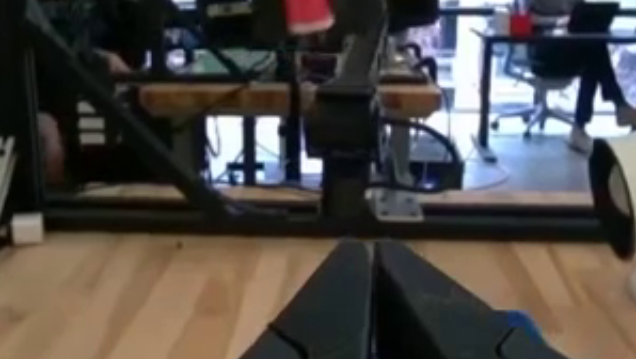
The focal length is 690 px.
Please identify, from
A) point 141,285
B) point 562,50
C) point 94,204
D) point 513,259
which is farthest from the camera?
point 562,50

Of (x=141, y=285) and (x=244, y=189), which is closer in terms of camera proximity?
(x=141, y=285)

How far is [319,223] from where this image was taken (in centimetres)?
75.8

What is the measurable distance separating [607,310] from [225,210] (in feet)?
1.30

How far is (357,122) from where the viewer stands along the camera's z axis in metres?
0.71

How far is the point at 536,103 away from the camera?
3.91 m

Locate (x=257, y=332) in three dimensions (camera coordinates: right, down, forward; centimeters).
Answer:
(-4.9, 12.2, 56.2)

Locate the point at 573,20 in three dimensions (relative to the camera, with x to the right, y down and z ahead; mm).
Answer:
(1337, -834, 3610)

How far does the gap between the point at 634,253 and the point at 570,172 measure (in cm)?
293.3

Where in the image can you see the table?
[491,291]

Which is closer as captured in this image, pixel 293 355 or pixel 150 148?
pixel 293 355

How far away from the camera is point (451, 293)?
0.09m

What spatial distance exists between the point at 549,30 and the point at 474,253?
3.23 meters

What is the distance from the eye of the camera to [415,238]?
75.7 cm

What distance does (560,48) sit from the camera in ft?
12.06

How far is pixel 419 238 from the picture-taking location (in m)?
0.76

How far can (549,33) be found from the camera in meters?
3.60

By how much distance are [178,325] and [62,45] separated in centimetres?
34.7
